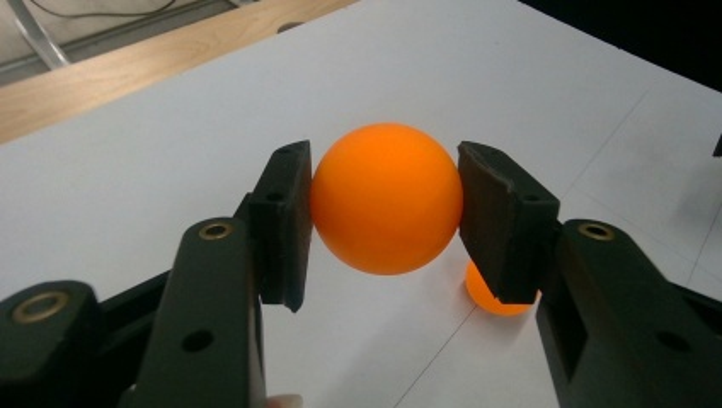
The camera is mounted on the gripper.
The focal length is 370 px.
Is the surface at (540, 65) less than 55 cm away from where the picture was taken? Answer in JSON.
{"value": true}
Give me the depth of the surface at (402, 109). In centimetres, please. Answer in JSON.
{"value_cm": 32.0}
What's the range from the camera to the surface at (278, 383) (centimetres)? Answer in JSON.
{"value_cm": 18.1}
